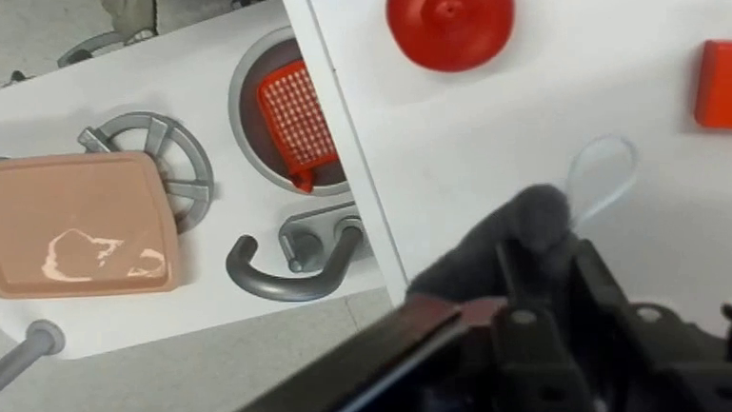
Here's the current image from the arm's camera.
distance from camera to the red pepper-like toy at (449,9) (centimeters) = 20.8
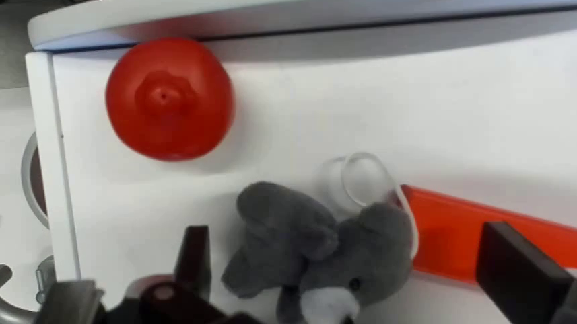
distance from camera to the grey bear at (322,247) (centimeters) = 15.8
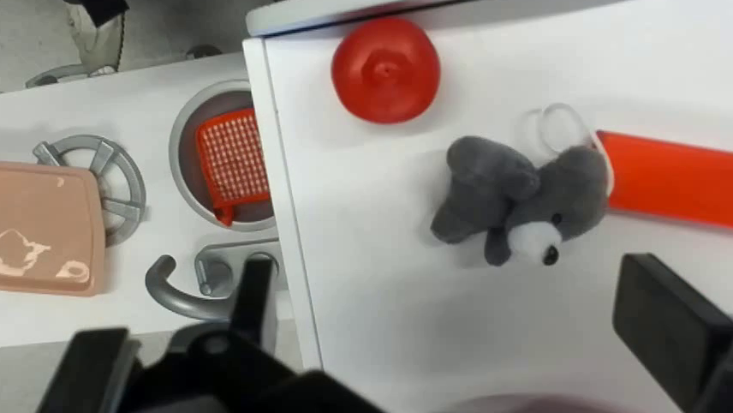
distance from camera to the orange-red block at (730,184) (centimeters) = 24.8
